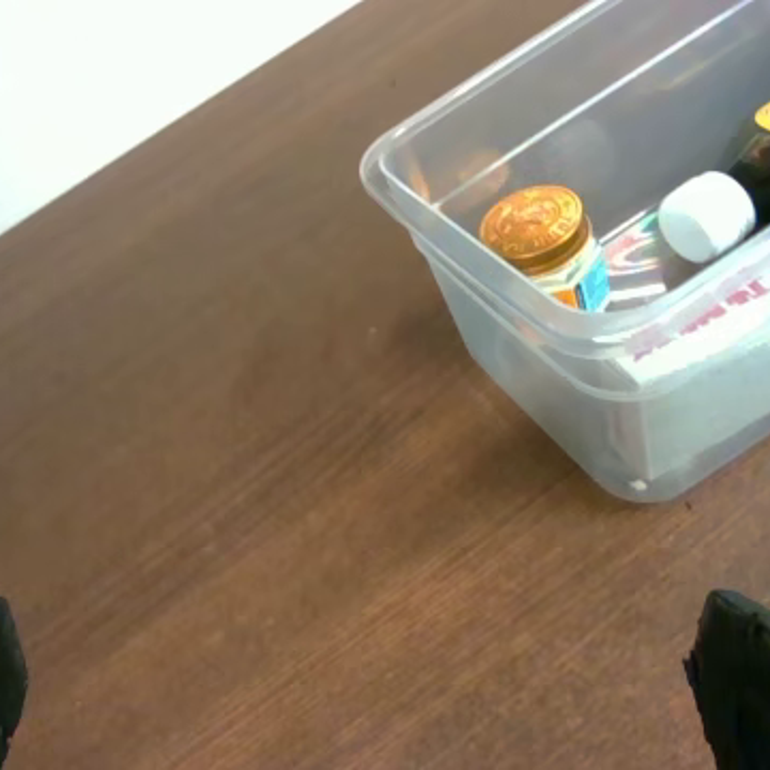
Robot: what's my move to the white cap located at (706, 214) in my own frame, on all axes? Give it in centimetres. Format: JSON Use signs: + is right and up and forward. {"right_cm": 12.8, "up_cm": 1.6, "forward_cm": 19.1}
